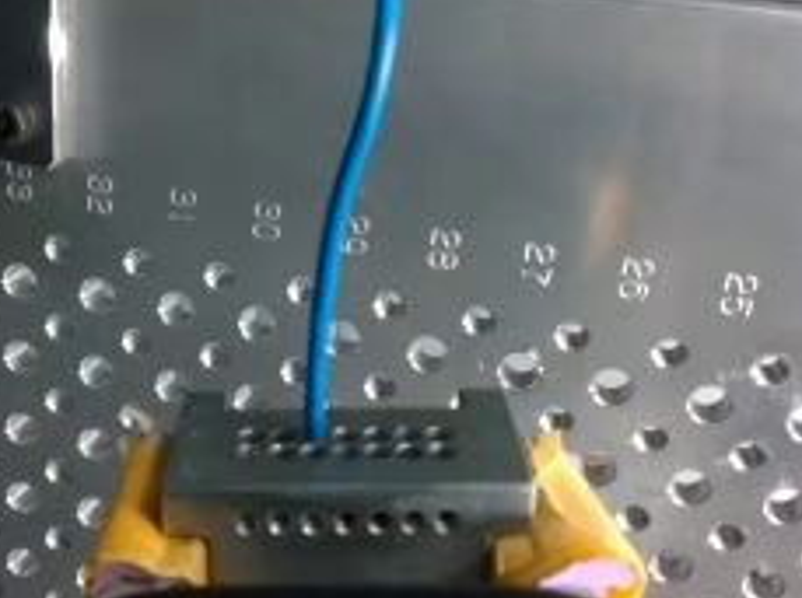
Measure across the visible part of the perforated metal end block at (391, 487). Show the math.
Actual size: about 4.0 cm
Opposite edges: (166, 487), (530, 487)
Apparent size = 530 - 166 = 364 px
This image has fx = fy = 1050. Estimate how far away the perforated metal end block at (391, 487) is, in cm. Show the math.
Distance = focal length * actual size / apparent size = 1050 * 4.0 / 364 = 11.5 cm
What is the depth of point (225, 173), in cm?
23.2
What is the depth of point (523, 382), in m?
0.232
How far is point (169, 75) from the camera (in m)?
0.228
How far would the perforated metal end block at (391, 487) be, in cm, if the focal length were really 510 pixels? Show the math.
Distance = focal length * actual size / apparent size = 510 * 4.0 / 364 = 5.6 cm
